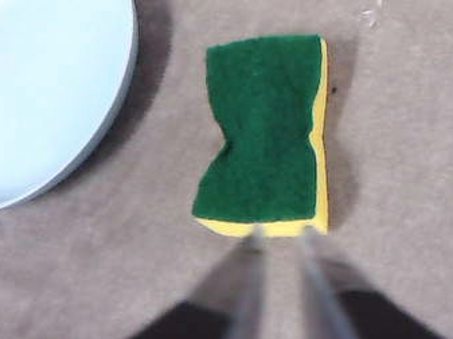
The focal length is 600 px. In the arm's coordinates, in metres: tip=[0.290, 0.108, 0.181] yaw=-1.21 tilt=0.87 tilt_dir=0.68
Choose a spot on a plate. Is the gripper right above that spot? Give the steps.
Plate: at (14, 76)
Where the gripper would land: (407, 333)
Error right in the picture ≈ -0.255 m
Error up in the picture ≈ 0.175 m
Picture right, in the arm's axes = (cos(yaw), sin(yaw)) = (cos(-1.21), sin(-1.21)) = (0.353, -0.936)
Picture up, in the arm's axes = (-sin(yaw), cos(yaw)) = (0.936, 0.353)
Move = error right × picture right + error up × picture up = -0.255 × (0.353, -0.936) + 0.175 × (0.936, 0.353) = (0.074, 0.300) m
Goal = tip + move = (0.290, 0.108) + (0.074, 0.300) = (0.364, 0.408) m
Distance to move = √(0.074² + 0.300²) = 0.309 m
Lined up (within 0.02 m)? 0.309 ≥ 0.02, so no
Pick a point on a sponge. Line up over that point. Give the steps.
Sponge: at (265, 179)
Where the gripper would land: (407, 333)
Error right in the picture ≈ -0.058 m
Error up in the picture ≈ 0.069 m
Picture right, in the arm's axes = (cos(yaw), sin(yaw)) = (cos(-1.21), sin(-1.21)) = (0.353, -0.936)
Picture up, in the arm's axes = (-sin(yaw), cos(yaw)) = (0.936, 0.353)
Move = error right × picture right + error up × picture up = -0.058 × (0.353, -0.936) + 0.069 × (0.936, 0.353) = (0.044, 0.079) m
Goal = tip + move = (0.290, 0.108) + (0.044, 0.079) = (0.334, 0.187) m
Distance to move = √(0.044² + 0.079²) = 0.090 m
Lined up before moving (within 0.02 m)? 0.090 ≥ 0.02, so no
